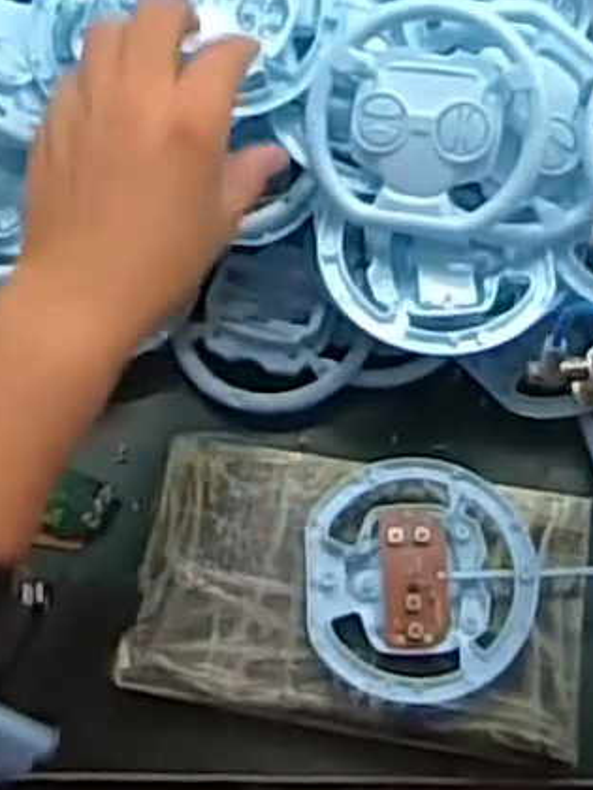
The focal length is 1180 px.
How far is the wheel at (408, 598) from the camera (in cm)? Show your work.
Opposite edges: (423, 457), (423, 707)
Physical span ≈ 11.2 cm
Span in the image = 707 - 457 = 250 px
Distance = focal length * physical span / span in the image = 1180 * 11.2 / 250 = 52.9 cm
